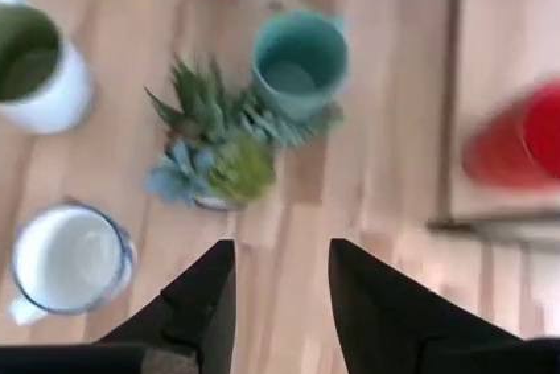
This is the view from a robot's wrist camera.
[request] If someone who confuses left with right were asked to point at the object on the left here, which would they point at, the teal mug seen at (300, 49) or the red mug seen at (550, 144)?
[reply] the red mug
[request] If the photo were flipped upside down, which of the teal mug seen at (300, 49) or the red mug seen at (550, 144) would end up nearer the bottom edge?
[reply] the teal mug
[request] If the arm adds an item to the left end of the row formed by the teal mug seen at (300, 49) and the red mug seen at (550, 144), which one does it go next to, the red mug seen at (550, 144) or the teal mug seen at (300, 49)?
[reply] the teal mug
